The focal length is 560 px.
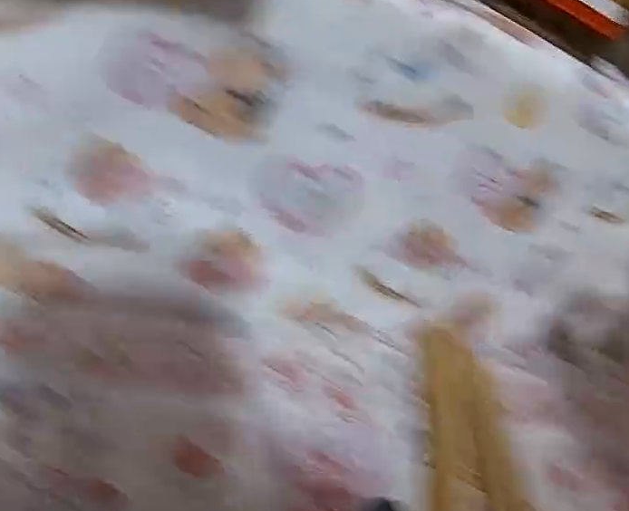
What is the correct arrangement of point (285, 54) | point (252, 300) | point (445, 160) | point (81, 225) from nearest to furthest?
point (285, 54) → point (81, 225) → point (445, 160) → point (252, 300)

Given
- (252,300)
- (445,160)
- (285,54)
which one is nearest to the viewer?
(285,54)

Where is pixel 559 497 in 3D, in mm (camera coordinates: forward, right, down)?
(222, 119, 102)

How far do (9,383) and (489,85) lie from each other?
204 millimetres

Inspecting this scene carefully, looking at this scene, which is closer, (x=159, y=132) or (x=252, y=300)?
(x=159, y=132)

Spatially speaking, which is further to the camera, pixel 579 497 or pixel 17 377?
pixel 579 497

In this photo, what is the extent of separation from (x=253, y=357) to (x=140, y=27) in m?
0.134

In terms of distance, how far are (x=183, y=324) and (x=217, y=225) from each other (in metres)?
0.047

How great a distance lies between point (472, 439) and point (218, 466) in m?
0.116

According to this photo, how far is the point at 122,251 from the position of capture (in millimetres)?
203

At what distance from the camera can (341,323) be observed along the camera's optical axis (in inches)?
10.06

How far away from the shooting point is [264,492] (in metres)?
0.175

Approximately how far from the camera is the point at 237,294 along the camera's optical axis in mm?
231

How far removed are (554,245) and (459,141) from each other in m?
0.088

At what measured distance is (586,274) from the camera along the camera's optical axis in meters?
0.278

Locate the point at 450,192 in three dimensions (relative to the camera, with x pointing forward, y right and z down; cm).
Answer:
(22.1, 5.6, -2.6)

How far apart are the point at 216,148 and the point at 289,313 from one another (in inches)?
3.51

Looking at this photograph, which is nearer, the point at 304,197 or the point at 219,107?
the point at 219,107

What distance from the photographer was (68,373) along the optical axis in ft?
0.603

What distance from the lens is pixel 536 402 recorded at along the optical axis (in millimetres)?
267

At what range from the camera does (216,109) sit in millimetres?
175

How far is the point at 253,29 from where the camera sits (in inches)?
6.32

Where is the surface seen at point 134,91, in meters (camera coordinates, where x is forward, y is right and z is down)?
(0.163, -0.053, -0.053)
